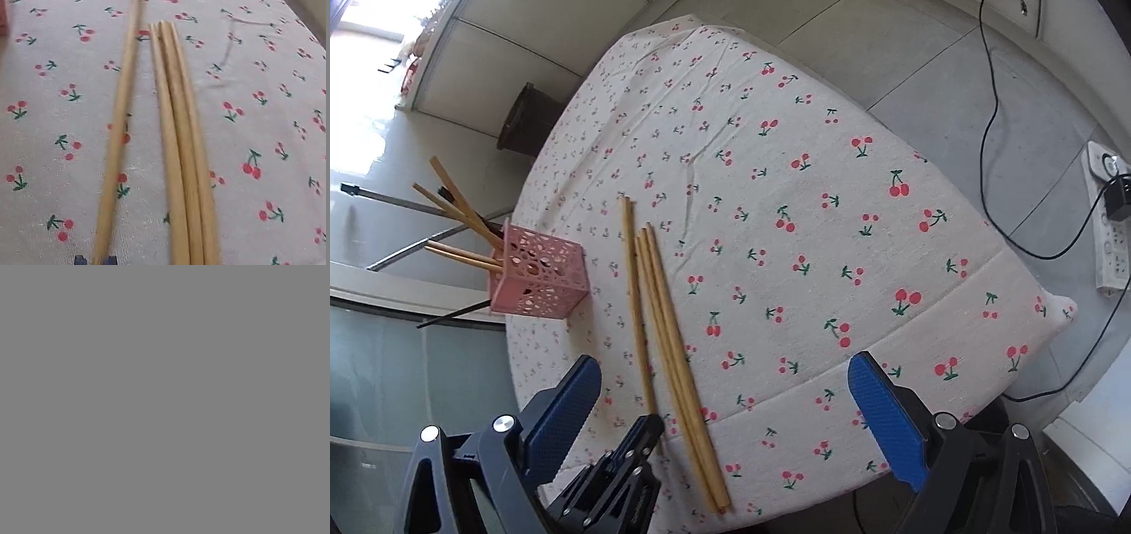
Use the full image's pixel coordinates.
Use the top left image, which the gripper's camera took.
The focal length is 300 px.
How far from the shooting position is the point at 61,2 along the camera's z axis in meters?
0.20

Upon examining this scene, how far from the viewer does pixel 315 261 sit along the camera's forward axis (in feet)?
0.48

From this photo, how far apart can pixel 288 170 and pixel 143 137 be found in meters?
0.09

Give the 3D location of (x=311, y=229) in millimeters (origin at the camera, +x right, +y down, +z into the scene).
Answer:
(90, 51, 156)

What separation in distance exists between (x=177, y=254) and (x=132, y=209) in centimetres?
2.9

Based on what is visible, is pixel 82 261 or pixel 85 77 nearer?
pixel 82 261

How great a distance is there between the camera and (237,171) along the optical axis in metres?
0.16

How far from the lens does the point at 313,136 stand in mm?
197

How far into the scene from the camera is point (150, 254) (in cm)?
12.4

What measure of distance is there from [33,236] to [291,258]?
131mm

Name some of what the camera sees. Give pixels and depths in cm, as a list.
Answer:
- single bamboo chopstick (119,128): 15.4 cm

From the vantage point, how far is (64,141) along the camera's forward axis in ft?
0.47

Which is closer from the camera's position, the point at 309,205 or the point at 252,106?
the point at 309,205

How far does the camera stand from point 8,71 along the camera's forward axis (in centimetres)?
15.7

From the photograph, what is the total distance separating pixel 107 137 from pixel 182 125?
0.130 ft

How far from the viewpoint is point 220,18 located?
0.786 ft

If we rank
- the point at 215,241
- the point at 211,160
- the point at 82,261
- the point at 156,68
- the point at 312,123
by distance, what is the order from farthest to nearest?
the point at 312,123 → the point at 156,68 → the point at 211,160 → the point at 215,241 → the point at 82,261

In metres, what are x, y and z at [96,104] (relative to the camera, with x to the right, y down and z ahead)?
(-0.035, -0.016, 0.159)
